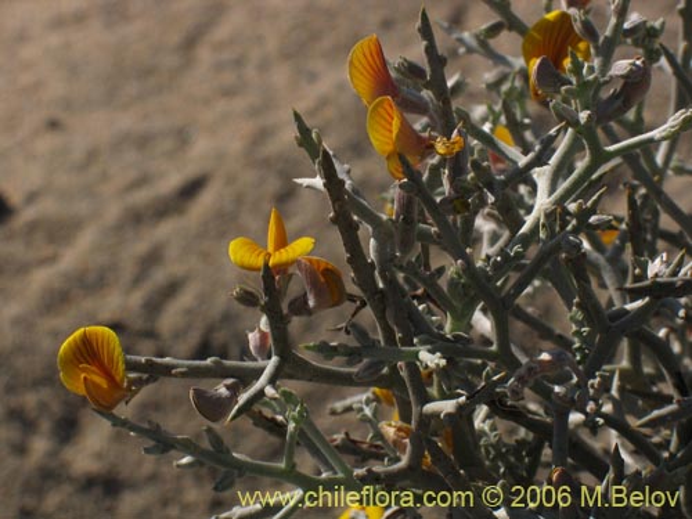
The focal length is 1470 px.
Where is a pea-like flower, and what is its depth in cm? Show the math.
Pixel: (403, 137)
Edges: (368, 119), (451, 155)
Size in pixels = sqrt((451 - 368)^2 + (155 - 119)^2) = 90 px
Physical size: about 1.3 cm
Depth = focal length * physical size / size in pixels = 1470 * 1.3 / 90 = 21.2 cm
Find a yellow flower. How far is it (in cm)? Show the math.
Pixel: (552, 44)
Edges: (529, 82), (570, 17)
Size in pixels = sqrt((570 - 529)^2 + (82 - 17)^2) = 77 px
Physical size: about 1.3 cm
Depth = focal length * physical size / size in pixels = 1470 * 1.3 / 77 = 24.8 cm
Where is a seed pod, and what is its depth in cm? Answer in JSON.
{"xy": [404, 220], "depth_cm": 21.3}
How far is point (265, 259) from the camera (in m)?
0.211
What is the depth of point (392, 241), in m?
0.222
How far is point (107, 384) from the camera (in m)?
0.214
